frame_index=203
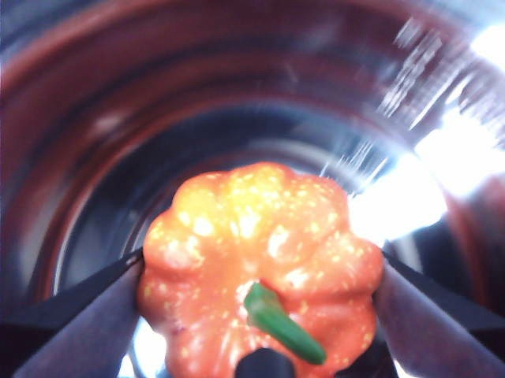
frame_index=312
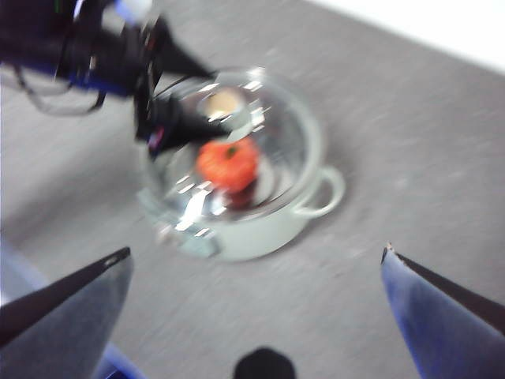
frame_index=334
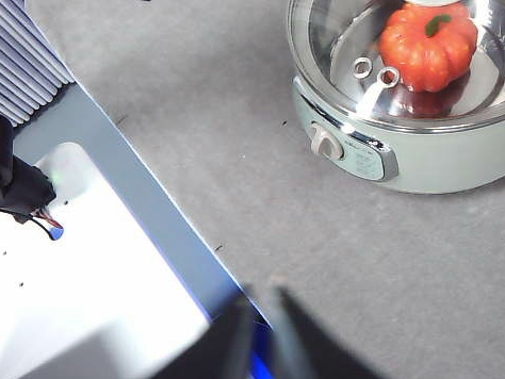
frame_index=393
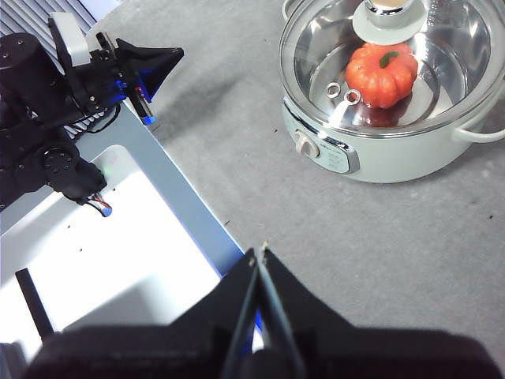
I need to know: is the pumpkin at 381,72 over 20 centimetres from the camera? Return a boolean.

true

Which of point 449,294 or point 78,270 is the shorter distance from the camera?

point 449,294

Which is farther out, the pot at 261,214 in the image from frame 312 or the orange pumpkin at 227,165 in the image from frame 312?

the orange pumpkin

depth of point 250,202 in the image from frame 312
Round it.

51 centimetres

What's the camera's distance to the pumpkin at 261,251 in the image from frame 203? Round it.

10 centimetres

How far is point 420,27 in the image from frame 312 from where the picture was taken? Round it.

71 centimetres

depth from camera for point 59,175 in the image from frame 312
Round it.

58 centimetres

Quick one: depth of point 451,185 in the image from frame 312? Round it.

55 centimetres

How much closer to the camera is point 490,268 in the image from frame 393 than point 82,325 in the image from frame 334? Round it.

11 centimetres

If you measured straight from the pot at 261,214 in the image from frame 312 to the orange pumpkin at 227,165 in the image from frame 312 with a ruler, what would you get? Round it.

10 centimetres

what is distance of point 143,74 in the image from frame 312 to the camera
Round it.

35 centimetres

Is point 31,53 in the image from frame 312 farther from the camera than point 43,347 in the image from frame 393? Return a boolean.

true

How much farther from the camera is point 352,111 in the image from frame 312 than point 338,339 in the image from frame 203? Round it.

53 centimetres

